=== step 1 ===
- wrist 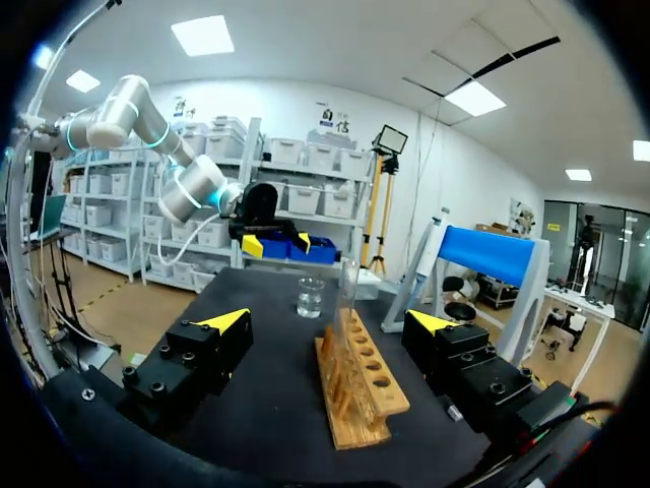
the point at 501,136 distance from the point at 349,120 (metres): 2.44
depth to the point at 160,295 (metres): 1.61
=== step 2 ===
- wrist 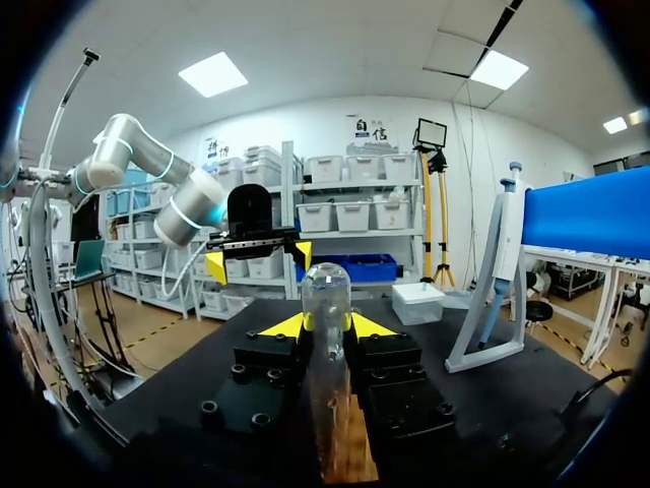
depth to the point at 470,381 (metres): 0.21
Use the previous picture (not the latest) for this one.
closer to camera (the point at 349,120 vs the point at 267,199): point at 267,199
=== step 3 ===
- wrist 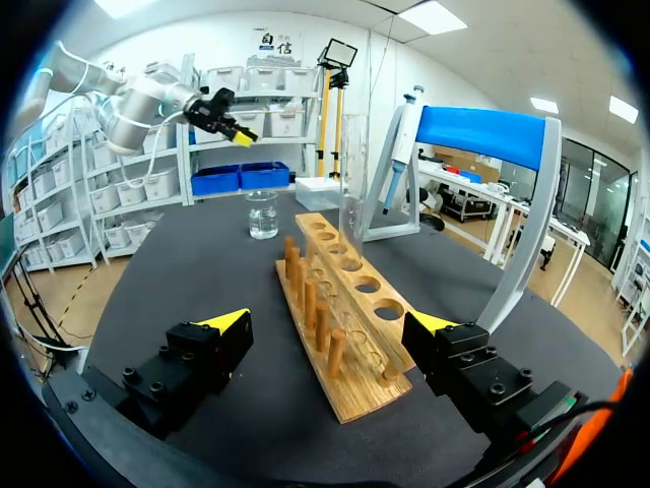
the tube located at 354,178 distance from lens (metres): 0.15
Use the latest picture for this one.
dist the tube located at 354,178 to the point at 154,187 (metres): 1.94
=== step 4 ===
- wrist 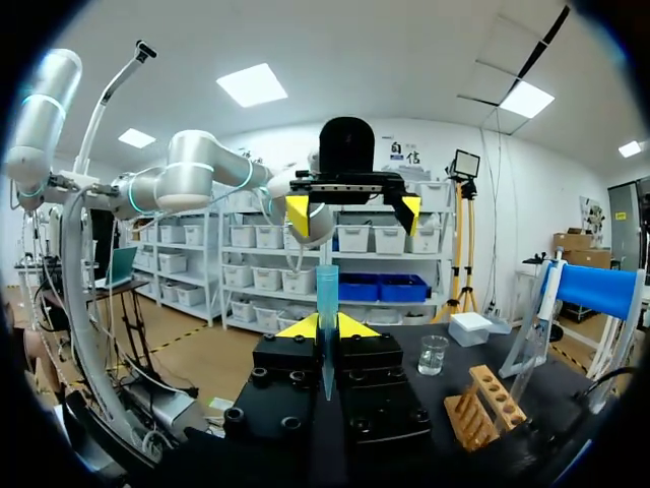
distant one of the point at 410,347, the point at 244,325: point at 244,325
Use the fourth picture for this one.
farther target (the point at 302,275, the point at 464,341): point at 302,275
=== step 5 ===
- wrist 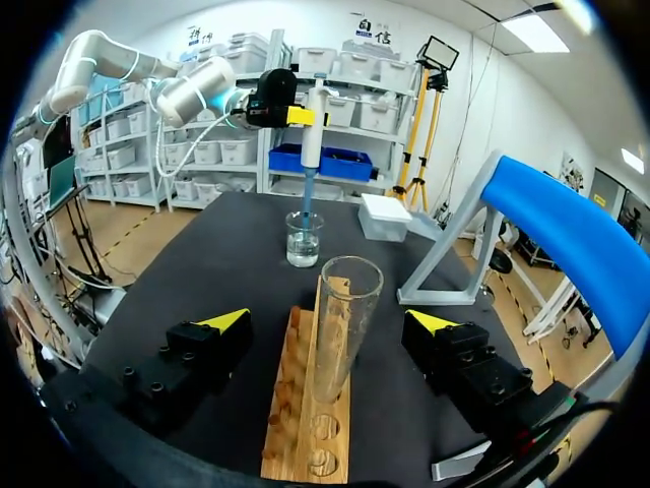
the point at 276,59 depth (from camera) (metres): 1.22
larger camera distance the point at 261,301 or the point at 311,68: point at 311,68
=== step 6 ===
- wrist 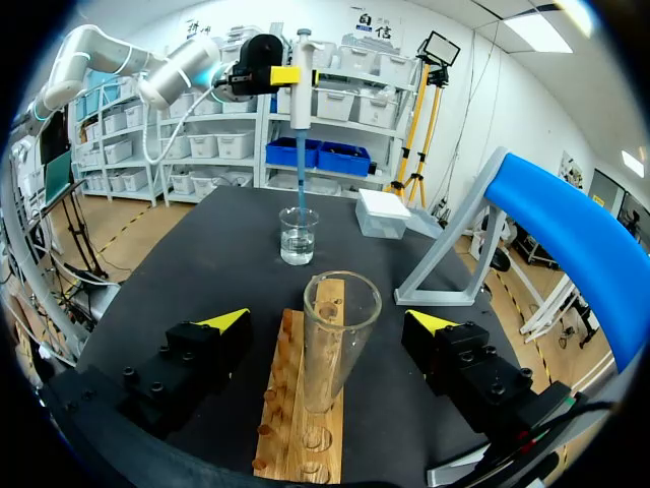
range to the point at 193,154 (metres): 1.64
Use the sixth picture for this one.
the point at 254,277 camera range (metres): 0.33
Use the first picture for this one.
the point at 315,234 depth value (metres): 2.50
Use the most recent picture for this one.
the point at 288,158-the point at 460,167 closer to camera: point at 288,158
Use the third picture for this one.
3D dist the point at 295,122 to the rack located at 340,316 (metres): 1.72
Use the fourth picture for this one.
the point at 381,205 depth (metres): 1.82
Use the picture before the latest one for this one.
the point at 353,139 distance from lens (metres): 2.07
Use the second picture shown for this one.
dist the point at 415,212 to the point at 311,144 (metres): 1.39
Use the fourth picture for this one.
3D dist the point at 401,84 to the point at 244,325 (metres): 3.05
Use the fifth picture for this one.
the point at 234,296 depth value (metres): 0.30
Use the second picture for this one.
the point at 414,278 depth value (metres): 1.75
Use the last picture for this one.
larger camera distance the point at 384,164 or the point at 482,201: point at 384,164
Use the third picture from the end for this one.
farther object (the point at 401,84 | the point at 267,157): point at 267,157
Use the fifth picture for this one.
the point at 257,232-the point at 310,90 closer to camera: point at 310,90
